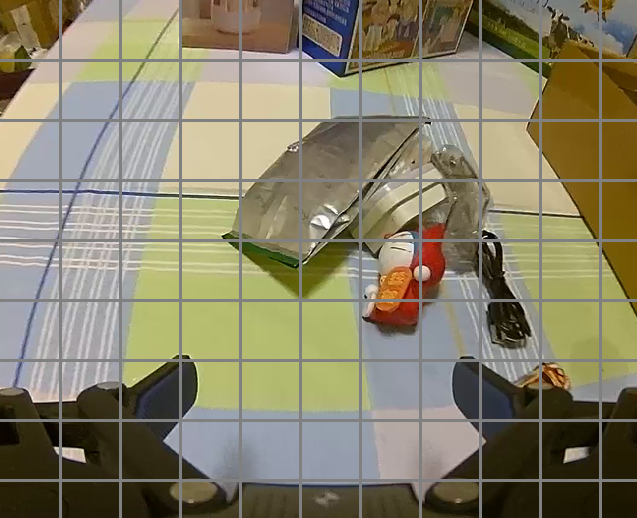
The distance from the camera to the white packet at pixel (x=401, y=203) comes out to 29.7cm.
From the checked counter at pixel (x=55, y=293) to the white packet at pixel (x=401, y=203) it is 24.7cm.
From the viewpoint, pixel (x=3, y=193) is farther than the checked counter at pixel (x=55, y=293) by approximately 4.5cm.
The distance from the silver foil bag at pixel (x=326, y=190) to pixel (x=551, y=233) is 22.8cm.
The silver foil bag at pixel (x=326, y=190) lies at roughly 30.7cm from the camera.
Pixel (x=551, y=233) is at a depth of 38.3cm.
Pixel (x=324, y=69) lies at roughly 49.9cm from the camera.
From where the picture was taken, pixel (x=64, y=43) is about 48.1cm away.
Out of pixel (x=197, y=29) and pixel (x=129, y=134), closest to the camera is pixel (x=129, y=134).
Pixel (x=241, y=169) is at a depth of 37.5cm.
